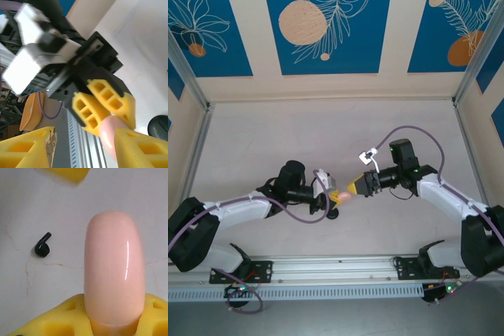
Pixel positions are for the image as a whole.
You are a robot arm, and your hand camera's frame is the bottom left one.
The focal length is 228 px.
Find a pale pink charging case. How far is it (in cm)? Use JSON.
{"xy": [114, 272], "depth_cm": 6.7}
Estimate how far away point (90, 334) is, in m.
0.063
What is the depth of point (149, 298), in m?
0.080
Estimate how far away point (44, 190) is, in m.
0.311
